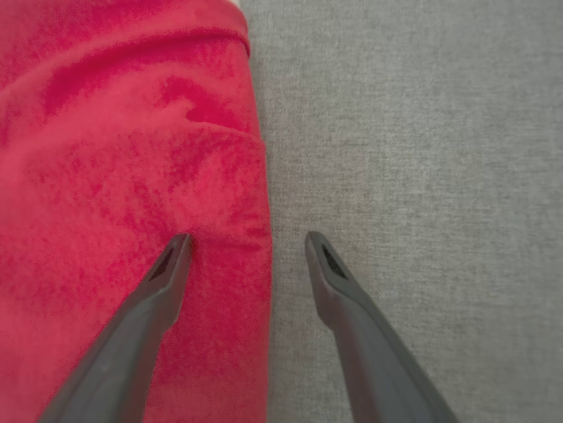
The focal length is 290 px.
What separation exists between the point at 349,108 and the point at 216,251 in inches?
3.15

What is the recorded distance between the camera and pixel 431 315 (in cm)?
10.4

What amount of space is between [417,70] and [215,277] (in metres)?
0.117

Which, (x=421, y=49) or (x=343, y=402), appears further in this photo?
(x=421, y=49)

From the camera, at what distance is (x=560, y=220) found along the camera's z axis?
4.16 inches

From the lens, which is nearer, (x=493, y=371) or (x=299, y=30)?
(x=493, y=371)

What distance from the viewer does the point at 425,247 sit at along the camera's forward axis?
0.109 m

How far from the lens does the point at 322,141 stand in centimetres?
12.2

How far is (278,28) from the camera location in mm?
139

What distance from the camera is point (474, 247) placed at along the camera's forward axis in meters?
0.107

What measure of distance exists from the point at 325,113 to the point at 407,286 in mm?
76

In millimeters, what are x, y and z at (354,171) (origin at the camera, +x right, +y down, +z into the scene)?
(29, -16, 118)

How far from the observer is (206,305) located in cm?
10.9

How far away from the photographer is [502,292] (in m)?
0.103

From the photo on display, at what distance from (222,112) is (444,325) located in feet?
0.372

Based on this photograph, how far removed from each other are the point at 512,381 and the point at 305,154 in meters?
0.111

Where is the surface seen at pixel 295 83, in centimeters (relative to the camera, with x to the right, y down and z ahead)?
(0.6, -5.6, 13.0)

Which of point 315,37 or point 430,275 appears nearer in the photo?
point 430,275

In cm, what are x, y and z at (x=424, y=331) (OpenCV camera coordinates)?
(5.1, 4.3, 10.4)

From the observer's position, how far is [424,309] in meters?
0.105

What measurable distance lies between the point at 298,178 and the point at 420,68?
0.219 ft
